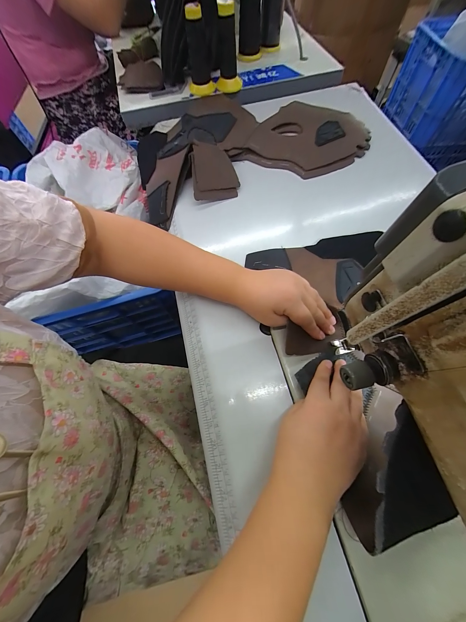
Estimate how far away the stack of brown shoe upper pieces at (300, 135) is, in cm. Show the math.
Edge pixels: (230, 157), (370, 132)
Physical span ≈ 29.5 cm
Span in pixels = √((370 - 230)² + (157 - 132)²) = 142 px
Focal length ≈ 220 px
Distance from the camera = focal length · physical span / span in pixels = 220 · 29.5 / 142 = 45.7 cm
